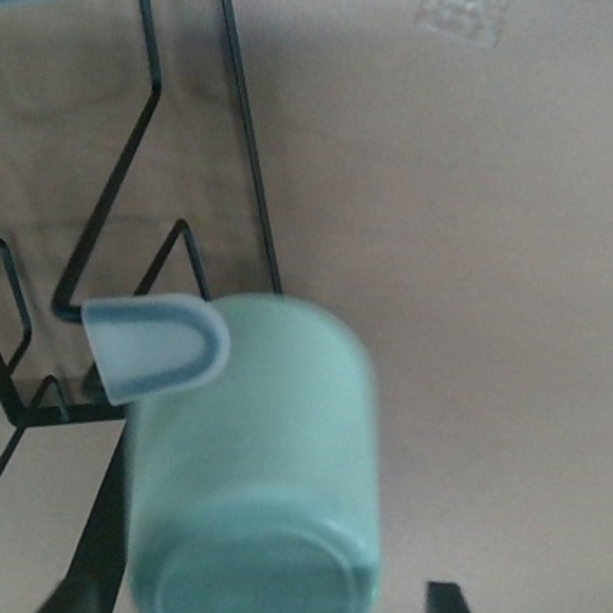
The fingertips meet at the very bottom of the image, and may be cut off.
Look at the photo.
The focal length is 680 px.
- the light blue cup located at x=254, y=540 lateral offset from jaws: 2 millimeters to the left
- Up or down in image to aim the jaws at the light blue cup located at x=254, y=540: up
- the light blue cup located at x=254, y=540 distance from viewpoint: 156 millimeters
